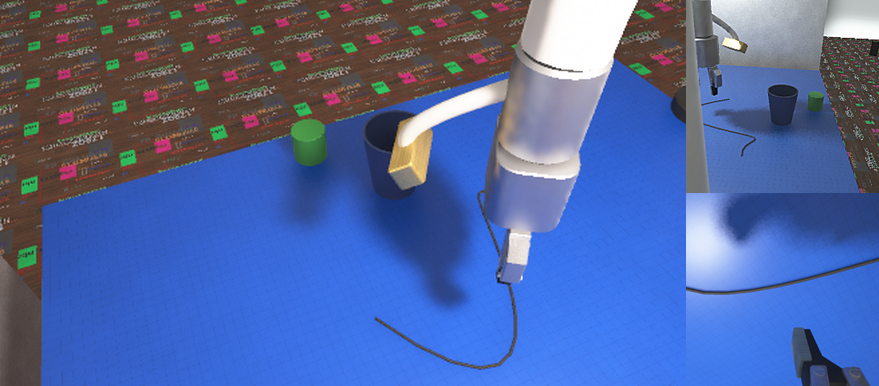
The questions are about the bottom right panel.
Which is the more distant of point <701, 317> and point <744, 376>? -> point <744, 376>
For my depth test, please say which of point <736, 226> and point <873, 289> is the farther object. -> point <873, 289>
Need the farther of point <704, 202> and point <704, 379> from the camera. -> point <704, 379>
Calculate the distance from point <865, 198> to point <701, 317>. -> 18 cm
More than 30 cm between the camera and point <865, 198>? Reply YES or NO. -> NO
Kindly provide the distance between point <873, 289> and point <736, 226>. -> 14 cm
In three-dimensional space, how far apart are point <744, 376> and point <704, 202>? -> 21 cm
